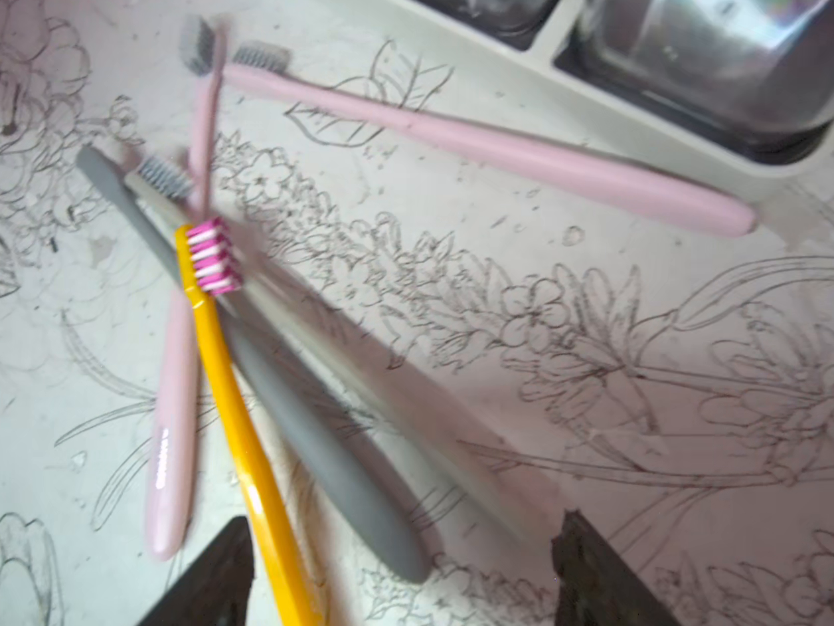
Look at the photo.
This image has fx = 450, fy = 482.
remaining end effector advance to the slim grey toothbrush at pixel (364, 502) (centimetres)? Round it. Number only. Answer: 3
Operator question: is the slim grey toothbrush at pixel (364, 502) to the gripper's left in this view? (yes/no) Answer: Yes
